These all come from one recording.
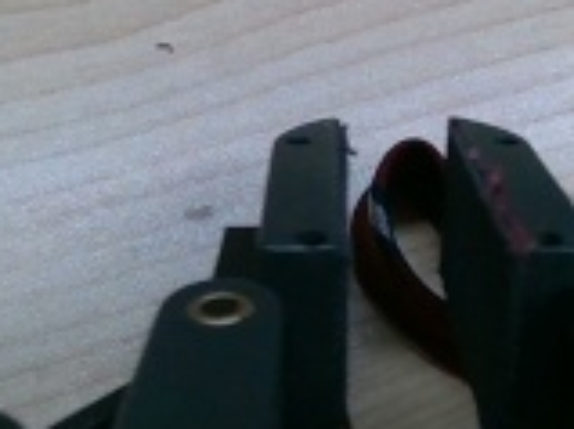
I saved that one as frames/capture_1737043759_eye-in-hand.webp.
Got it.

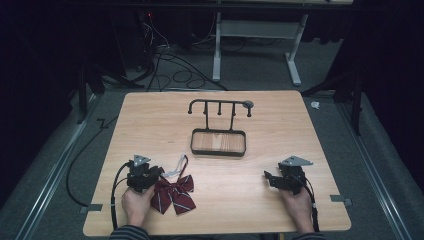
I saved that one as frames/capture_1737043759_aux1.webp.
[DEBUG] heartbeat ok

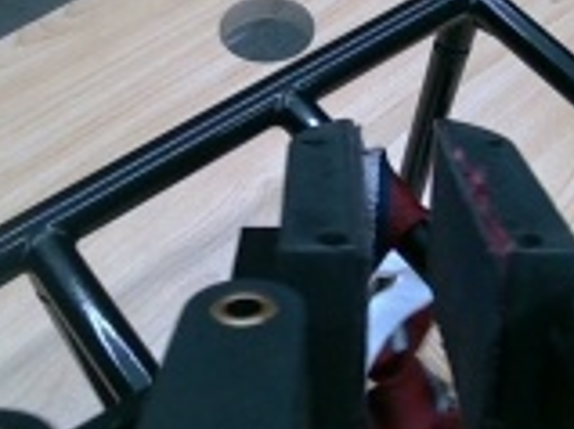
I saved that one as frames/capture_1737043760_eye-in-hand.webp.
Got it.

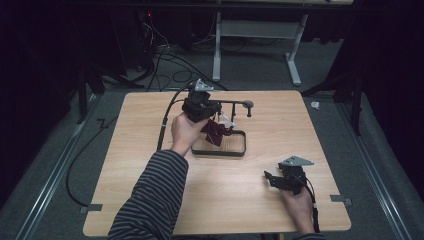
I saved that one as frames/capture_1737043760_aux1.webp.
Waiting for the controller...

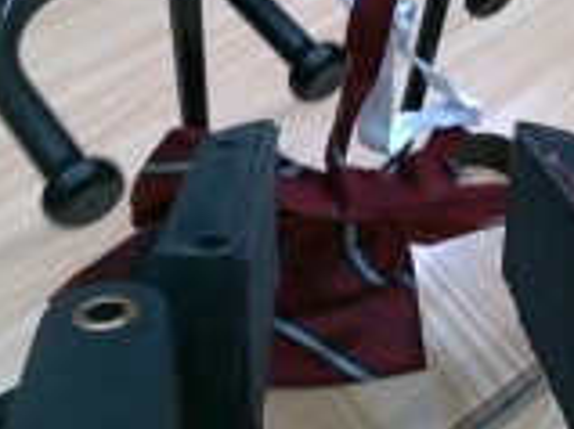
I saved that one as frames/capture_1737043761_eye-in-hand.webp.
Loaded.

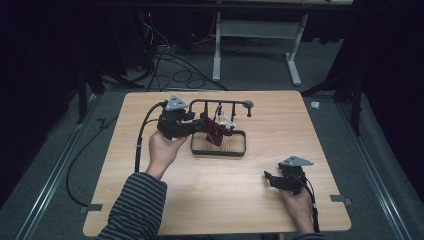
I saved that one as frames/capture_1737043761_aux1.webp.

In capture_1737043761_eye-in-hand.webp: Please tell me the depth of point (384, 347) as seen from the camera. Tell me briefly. It's roughly 287 mm from the lens.
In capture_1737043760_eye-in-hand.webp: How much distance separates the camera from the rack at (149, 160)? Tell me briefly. Estimated at 120 mm.
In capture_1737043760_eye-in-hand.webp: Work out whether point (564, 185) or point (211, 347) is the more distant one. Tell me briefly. Point (564, 185) is farther.
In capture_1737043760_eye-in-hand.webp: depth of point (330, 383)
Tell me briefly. Roughly 82 mm from the viewpoint.
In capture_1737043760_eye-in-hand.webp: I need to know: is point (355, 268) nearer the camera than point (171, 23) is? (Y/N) Y
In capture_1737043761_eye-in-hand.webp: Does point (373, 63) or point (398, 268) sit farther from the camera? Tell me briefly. Looks like point (398, 268).
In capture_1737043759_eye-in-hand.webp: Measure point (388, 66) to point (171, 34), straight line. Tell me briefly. About 38 mm.
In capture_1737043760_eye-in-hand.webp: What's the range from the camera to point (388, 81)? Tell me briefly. Maybe 380 mm.
